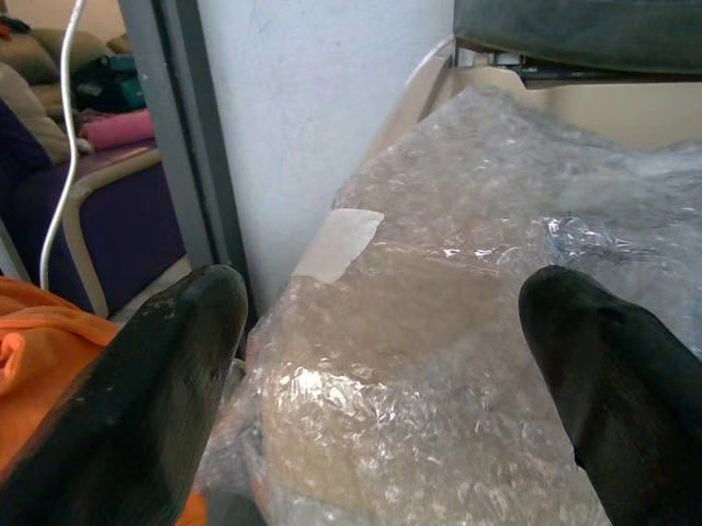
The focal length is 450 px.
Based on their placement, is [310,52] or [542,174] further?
[310,52]

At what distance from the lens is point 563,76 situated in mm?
371

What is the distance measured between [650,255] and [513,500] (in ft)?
0.27

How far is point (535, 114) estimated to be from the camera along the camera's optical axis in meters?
0.17

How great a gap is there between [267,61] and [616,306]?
0.62 m

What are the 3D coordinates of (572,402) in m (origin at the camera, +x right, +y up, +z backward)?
(0.040, -0.026, -0.082)

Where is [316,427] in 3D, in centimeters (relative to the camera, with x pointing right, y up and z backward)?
(-1.2, -5.1, -13.7)

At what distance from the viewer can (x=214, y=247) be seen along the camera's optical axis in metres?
0.74

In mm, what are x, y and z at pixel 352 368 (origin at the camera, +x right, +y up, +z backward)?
(-1, -32, -133)

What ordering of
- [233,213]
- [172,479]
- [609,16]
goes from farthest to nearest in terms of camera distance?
1. [233,213]
2. [609,16]
3. [172,479]

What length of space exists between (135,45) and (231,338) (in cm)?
60.1

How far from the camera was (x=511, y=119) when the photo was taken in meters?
0.17

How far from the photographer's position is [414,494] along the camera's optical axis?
0.413ft

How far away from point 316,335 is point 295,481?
0.165ft

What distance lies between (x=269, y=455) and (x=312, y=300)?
55 mm

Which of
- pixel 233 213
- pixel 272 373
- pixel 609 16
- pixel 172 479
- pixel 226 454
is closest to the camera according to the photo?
pixel 172 479

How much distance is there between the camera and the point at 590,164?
0.15 meters

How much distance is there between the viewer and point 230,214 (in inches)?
28.82

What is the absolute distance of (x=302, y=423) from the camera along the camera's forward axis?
0.457 feet

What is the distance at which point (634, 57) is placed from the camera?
34.4 cm

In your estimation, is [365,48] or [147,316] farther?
[365,48]
